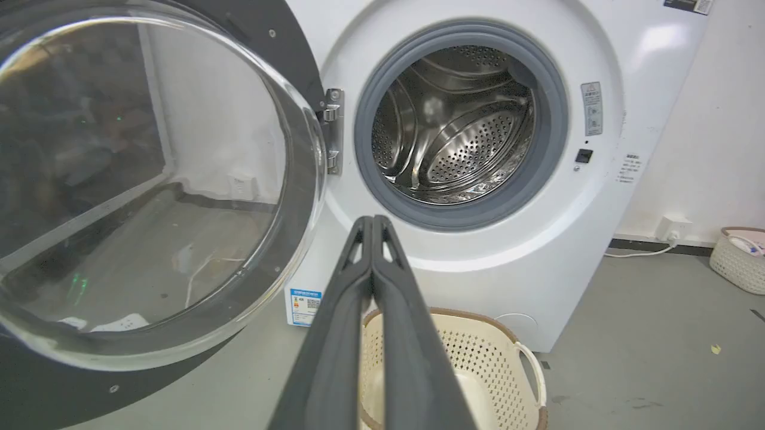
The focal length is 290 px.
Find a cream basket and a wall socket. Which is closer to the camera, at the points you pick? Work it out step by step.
Cream basket: pixel (484, 348), depth ≈ 58.4 cm
Wall socket: pixel (673, 223), depth ≈ 103.0 cm
Compare the depths: 58.4 < 103.0
Answer: cream basket
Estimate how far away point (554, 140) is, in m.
0.46
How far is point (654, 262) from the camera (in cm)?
106.7
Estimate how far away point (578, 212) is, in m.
0.50
